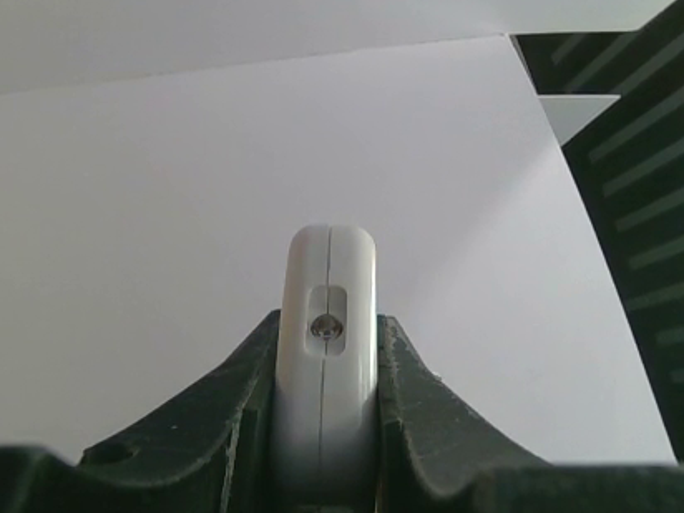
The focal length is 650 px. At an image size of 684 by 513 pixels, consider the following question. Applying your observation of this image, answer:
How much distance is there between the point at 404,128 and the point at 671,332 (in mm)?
2161

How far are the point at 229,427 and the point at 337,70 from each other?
92.6cm

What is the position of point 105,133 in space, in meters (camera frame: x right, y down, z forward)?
(-0.311, -0.162, 0.855)

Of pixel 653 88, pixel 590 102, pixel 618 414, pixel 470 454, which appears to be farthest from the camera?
pixel 653 88

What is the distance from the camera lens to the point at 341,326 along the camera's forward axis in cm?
10.7

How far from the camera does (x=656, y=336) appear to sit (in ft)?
8.89

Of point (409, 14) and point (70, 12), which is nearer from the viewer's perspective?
point (70, 12)

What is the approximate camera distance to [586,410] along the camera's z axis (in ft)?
2.94

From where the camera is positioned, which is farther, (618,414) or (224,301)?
(618,414)

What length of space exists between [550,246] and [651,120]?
1.83 metres

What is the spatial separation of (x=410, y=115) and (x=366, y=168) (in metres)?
0.12

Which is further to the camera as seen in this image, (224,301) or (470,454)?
(224,301)

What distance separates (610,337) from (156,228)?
2.149 feet

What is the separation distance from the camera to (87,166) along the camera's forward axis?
0.84 metres

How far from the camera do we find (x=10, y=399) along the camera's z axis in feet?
2.44

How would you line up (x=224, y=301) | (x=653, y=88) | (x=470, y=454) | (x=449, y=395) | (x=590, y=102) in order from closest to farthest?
(x=470, y=454)
(x=449, y=395)
(x=224, y=301)
(x=590, y=102)
(x=653, y=88)

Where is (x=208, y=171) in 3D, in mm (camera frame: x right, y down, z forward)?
(-179, -114, 871)

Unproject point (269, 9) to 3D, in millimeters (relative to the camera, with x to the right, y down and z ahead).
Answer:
(-92, -316, 814)

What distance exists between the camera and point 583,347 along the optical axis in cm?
92.1

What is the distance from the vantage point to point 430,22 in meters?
0.95

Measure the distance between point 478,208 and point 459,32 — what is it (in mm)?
292

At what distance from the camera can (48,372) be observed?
76.1cm

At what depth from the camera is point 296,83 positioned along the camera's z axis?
939 millimetres
